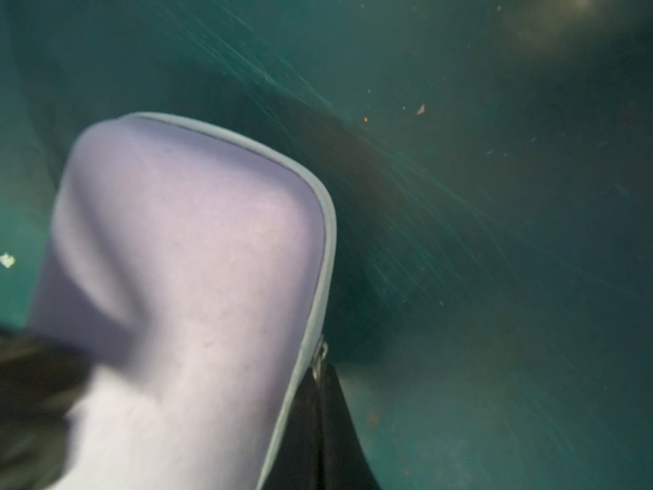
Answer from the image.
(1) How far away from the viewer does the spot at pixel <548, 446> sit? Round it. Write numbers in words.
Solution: five inches
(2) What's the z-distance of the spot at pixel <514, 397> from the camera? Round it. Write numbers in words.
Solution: four inches
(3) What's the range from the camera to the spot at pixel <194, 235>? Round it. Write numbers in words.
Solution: three inches
